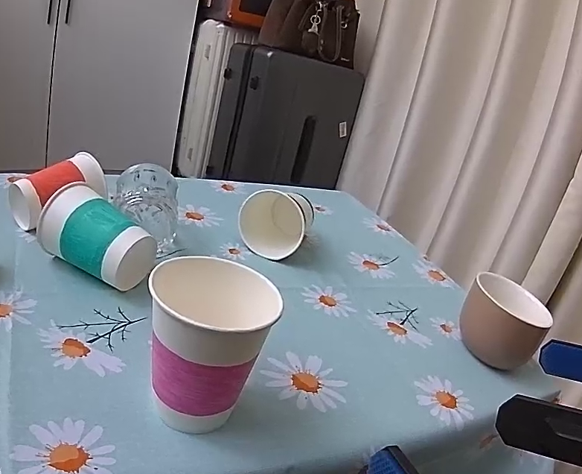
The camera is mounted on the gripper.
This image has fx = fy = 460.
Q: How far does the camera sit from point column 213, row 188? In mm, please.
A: 666
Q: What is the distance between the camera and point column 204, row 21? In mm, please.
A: 1596
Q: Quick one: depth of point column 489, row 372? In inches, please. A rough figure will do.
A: 17
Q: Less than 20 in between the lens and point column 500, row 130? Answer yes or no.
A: No.
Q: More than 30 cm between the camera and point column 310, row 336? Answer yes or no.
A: Yes.
